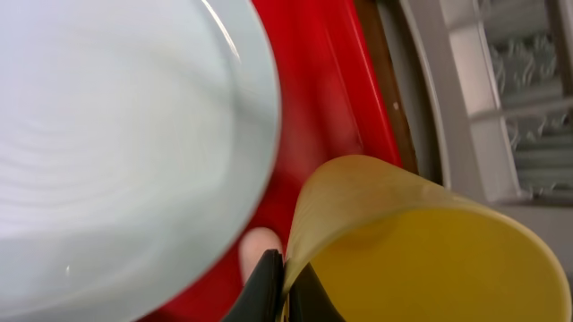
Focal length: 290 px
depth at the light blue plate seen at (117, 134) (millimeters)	123
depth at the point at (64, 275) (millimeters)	111
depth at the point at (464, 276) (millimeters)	102
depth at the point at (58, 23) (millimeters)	116
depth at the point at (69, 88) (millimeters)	116
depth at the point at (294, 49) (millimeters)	169
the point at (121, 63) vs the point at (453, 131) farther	point at (453, 131)
